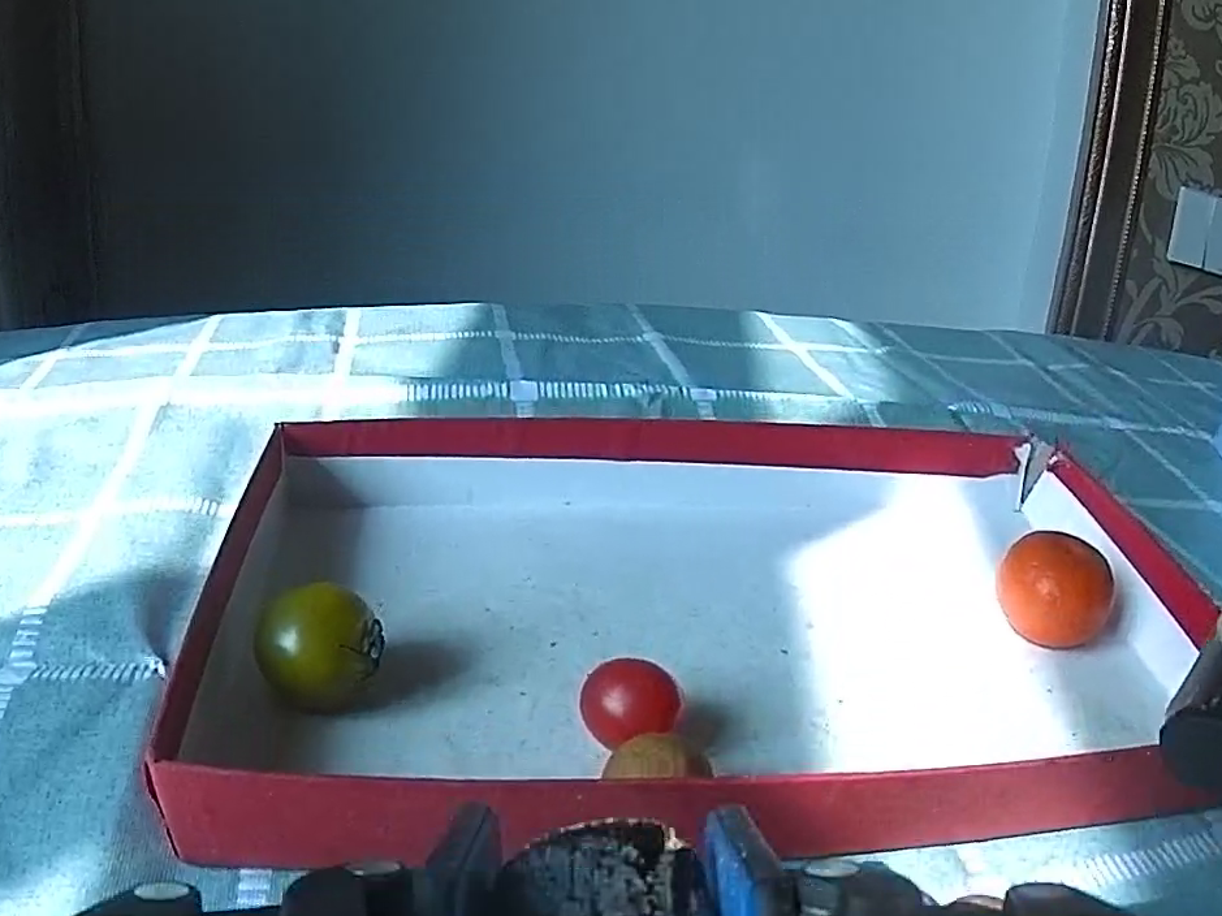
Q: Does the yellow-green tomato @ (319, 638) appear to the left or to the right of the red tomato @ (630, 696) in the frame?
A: left
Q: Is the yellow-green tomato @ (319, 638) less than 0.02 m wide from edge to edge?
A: no
